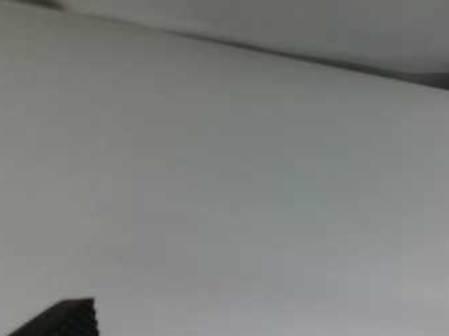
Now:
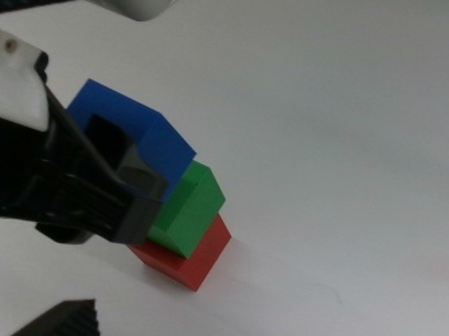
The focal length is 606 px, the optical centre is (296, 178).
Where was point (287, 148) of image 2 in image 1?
[93, 298]
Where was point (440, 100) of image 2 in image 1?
[250, 200]
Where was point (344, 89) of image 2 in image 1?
[146, 209]
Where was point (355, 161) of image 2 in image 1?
[173, 296]
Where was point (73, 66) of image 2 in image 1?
out of view
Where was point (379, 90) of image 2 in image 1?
[184, 203]
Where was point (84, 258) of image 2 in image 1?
out of view
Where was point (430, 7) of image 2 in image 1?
[221, 90]
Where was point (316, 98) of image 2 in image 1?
[116, 228]
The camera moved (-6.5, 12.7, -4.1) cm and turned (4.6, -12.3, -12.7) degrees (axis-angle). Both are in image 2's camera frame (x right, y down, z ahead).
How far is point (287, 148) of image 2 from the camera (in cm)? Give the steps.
Match in image 1: (93, 298)
Lens distortion: small
Without the rotation = (93, 298) rotated by (-4.6, 12.3, 12.7) degrees = (201, 309)
Shift in y = 309 - 148 = 161 px
Pixels from centre = 309 - 178 = 131 px
Depth = (focal length * move down - pixels from centre * move ahead) / shift = (606 * 12.7 - 131 * (-4.1)) / 161 = (7696.2 - (-537.1)) / 161 = 8233.3 / 161 = 51.1 cm
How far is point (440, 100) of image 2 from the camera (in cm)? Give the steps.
Match in image 1: (250, 200)
Lens distortion: small
Without the rotation = (250, 200) rotated by (-4.6, 12.3, 12.7) degrees = (371, 253)
Shift in y = 253 - 100 = 153 px
Pixels from centre = 253 - 178 = 75 px
Depth = (focal length * move down - pixels from centre * move ahead) / shift = (606 * 12.7 - 75 * (-4.1)) / 153 = (7696.2 - (-307.5)) / 153 = 8003.7 / 153 = 52.3 cm
